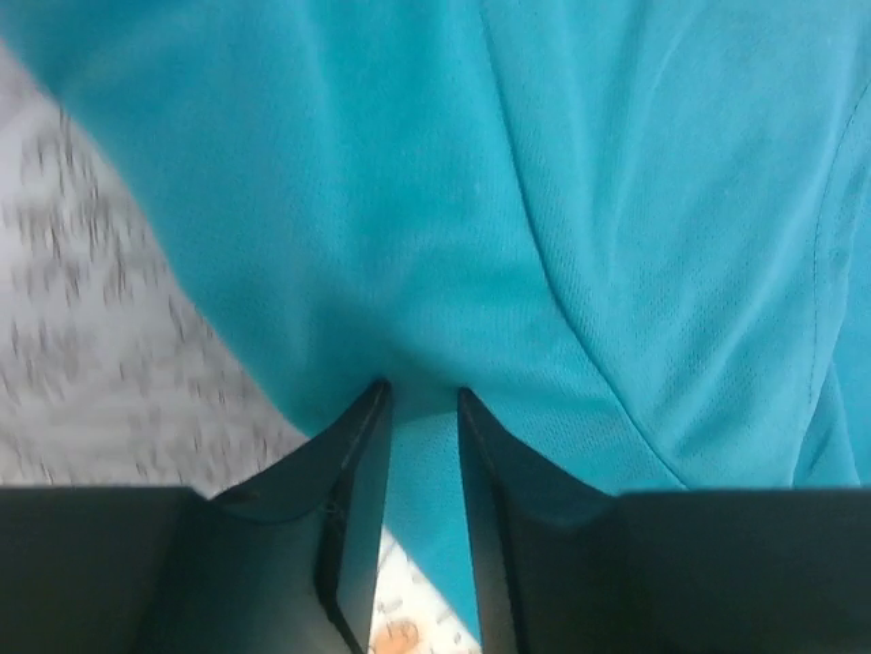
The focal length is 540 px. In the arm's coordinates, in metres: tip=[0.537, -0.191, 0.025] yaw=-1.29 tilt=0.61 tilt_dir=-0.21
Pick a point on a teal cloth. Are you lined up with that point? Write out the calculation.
Teal cloth: pixel (576, 210)
Going straight down, the gripper lands at: (416, 391)
Gap right in the image ≈ 0.045 m
Gap up in the image ≈ 0.049 m
Image right, in the arm's axes = (cos(yaw), sin(yaw)) = (cos(-1.29), sin(-1.29)) = (0.277, -0.961)
Image up, in the arm's axes = (-sin(yaw), cos(yaw)) = (0.961, 0.277)
Move = gap right × image right + gap up × image up = 0.045 × (0.277, -0.961) + 0.049 × (0.961, 0.277) = (0.060, -0.030) m
New position = tip + move = (0.537, -0.191) + (0.060, -0.030) = (0.597, -0.221) m
Length of the move = √(0.060² + (-0.030)²) = 0.067 m
Lined up (within 0.02 m)? 0.067 ≥ 0.02, so no
